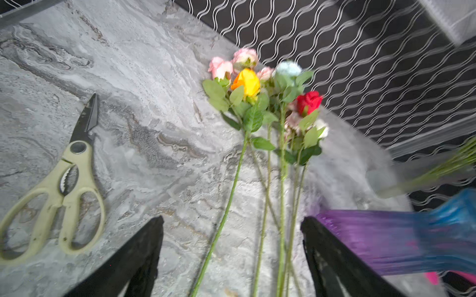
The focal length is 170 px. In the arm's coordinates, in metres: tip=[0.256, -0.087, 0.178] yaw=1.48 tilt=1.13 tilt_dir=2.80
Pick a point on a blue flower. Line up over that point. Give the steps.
Blue flower: pixel (288, 67)
Spot straight below the gripper: (172, 250)
Offset right in the picture ≈ 0.178 m
Offset up in the picture ≈ 0.346 m
Picture right, in the arm's axes = (cos(yaw), sin(yaw)) = (cos(1.48), sin(1.48)) = (0.091, 0.996)
Picture up, in the arm's axes = (-sin(yaw), cos(yaw)) = (-0.996, 0.091)
Move = offset right × picture right + offset up × picture up = 0.178 × (0.091, 0.996) + 0.346 × (-0.996, 0.091) = (-0.328, 0.209) m
Target = tip + move = (0.256, -0.087) + (-0.328, 0.209) = (-0.072, 0.122) m
Distance to move = √((-0.328)² + 0.209²) = 0.389 m
Already lined up (within 0.02 m)? 0.389 ≥ 0.02, so no
